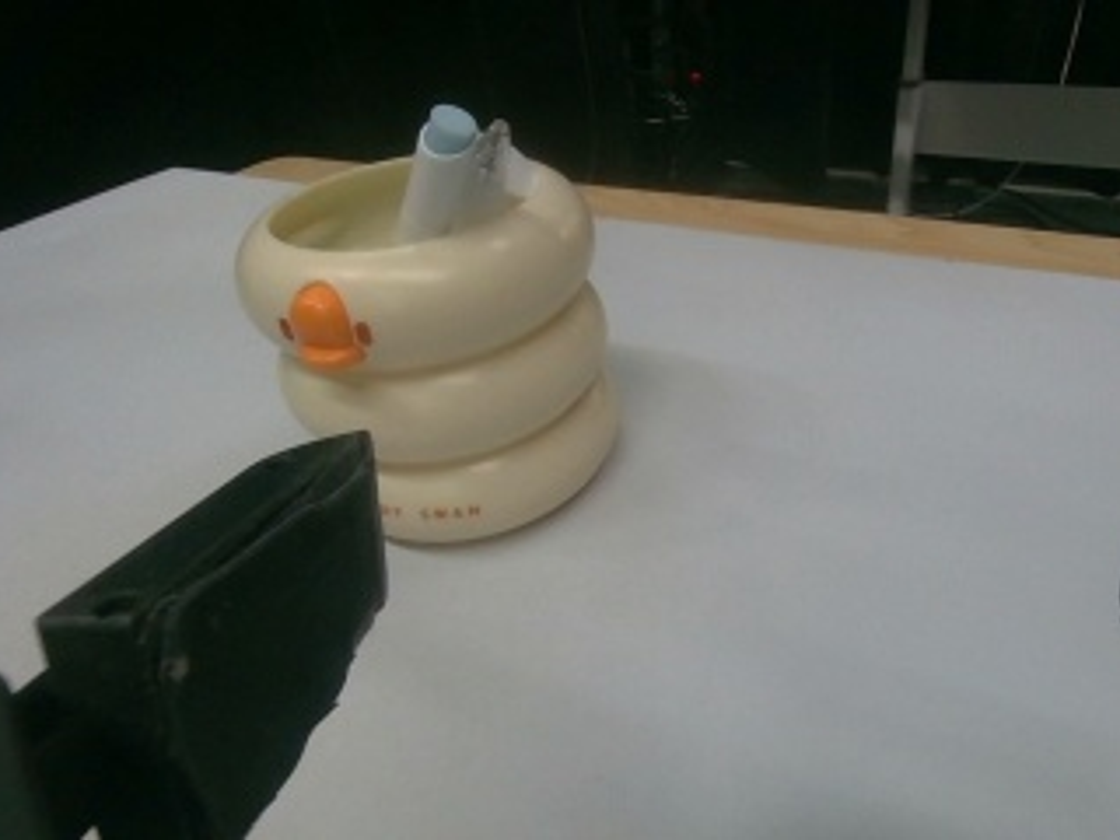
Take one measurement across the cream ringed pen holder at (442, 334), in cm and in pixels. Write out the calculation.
Real size ≈ 12.7 cm
Edge pixels: (402, 164), (455, 541)
Size in pixels = √((455 - 402)² + (541 - 164)²) = 381 px
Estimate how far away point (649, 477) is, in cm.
26.5
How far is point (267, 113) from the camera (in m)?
1.211
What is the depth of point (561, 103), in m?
1.626
